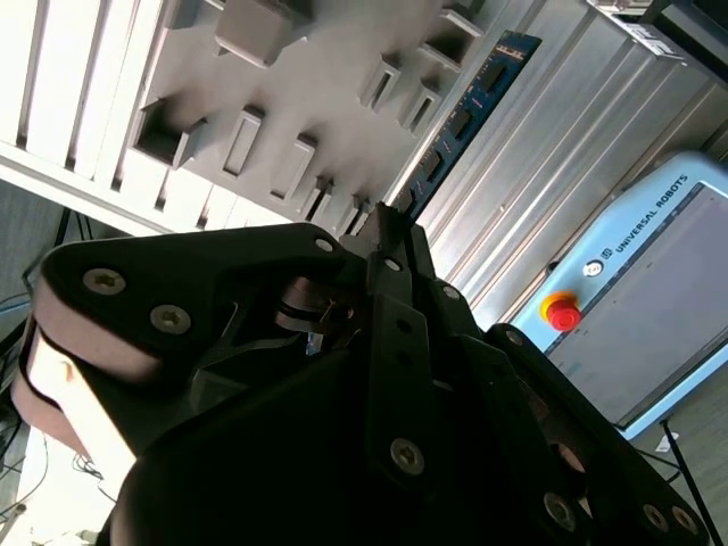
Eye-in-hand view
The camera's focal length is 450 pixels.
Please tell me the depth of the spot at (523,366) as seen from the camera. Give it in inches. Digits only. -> 5
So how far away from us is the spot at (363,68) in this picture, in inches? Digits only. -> 14
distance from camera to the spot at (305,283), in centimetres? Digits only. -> 11
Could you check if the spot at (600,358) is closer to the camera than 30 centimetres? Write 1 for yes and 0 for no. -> 0
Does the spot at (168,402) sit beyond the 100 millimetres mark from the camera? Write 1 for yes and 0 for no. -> 0
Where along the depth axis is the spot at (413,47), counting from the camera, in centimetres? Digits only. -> 34
